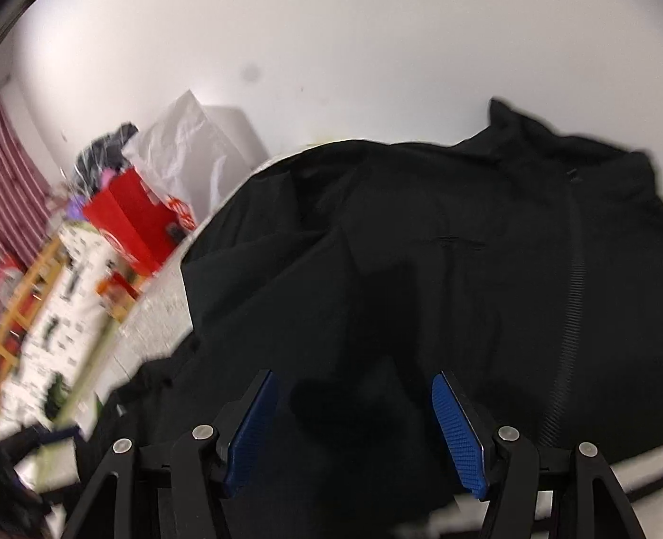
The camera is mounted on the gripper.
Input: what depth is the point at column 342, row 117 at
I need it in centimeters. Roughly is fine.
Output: 38 centimeters
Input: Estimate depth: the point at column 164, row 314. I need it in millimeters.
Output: 242 millimeters
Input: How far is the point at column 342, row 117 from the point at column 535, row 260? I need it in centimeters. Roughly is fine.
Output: 32 centimeters
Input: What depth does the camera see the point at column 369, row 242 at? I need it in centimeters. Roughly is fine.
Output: 23 centimeters
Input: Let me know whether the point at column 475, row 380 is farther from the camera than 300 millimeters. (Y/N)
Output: N
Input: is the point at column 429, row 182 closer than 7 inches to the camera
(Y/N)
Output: N
